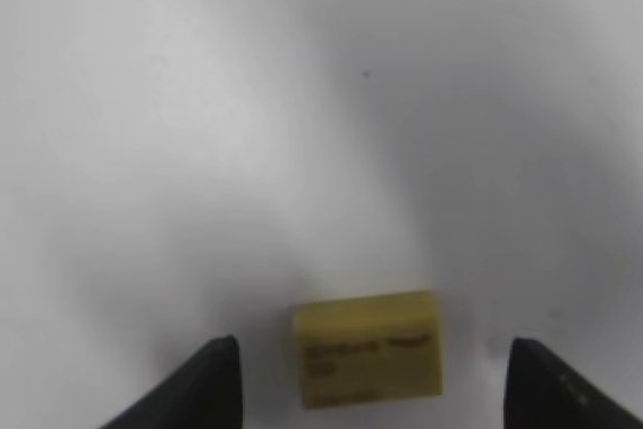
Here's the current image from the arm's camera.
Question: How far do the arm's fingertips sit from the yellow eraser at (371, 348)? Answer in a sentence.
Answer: From the fingertips, the distance to the yellow eraser at (371, 348) comes to 0.010 m.

